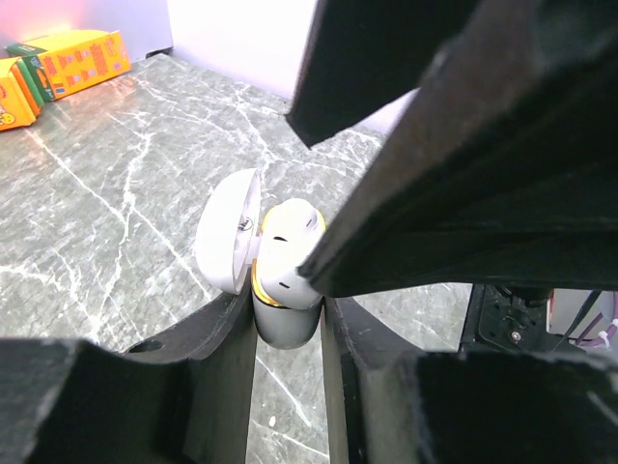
Q1. Give me the depth of pixel [83, 266]. Answer in millimetres.
A1. approx. 402 mm

Q2. From this vantage point, how far off is pixel [118, 137] in millimetres?
A2. approx. 566 mm

Q3. Is pixel [127, 367] at a shallower depth than pixel [529, 261]?
A3. yes

Q4. Along the viewing direction, how far away is pixel [196, 80] in millimetres?
A4. approx. 721 mm

Q5. Pick the nearer of pixel [94, 70] and pixel [329, 63].
A5. pixel [329, 63]

Q6. Give me the direct distance from pixel [127, 367] to pixel [94, 70]. Answer in millimetres.
A6. approx. 763 mm

Q7. distance from pixel [83, 266] to pixel [118, 137] in millimetres?
A7. approx. 247 mm

Q8. What is the direct line distance between pixel [529, 261] and pixel [329, 63] in millimetres?
A8. approx. 70 mm

